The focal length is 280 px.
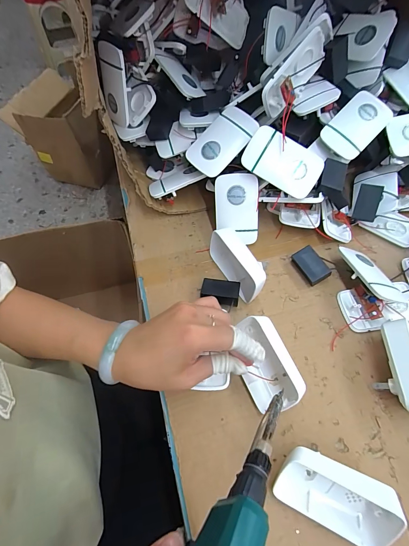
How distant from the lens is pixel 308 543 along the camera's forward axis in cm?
25.3

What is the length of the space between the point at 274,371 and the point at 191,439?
0.373ft

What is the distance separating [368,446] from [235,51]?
53.0cm

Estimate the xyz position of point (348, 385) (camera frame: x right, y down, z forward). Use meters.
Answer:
(0.163, 0.127, 0.320)

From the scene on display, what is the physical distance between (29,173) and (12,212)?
28.8 cm

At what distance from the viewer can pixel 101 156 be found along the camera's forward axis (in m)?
1.380

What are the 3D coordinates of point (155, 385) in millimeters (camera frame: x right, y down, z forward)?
(-44, 100, 253)

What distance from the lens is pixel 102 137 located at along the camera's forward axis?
4.266 ft

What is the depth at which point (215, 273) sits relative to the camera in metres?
0.392

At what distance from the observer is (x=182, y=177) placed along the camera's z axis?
16.13 inches

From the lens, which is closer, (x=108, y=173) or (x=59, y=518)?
(x=59, y=518)

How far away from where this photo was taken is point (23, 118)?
1.218 metres

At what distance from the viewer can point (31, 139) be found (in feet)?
4.252

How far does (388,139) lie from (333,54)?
0.435 ft

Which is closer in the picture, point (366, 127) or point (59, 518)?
point (59, 518)

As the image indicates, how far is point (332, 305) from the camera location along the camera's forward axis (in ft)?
1.208

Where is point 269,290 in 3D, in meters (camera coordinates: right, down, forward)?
(0.087, 0.023, 0.379)

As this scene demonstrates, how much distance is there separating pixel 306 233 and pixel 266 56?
23.9cm

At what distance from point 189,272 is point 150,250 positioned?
0.069 metres

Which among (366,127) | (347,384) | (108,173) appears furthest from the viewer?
(108,173)

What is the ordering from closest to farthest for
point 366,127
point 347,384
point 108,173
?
point 347,384 → point 366,127 → point 108,173

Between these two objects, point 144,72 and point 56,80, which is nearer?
point 144,72

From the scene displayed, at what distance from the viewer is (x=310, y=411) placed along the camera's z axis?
12.05 inches
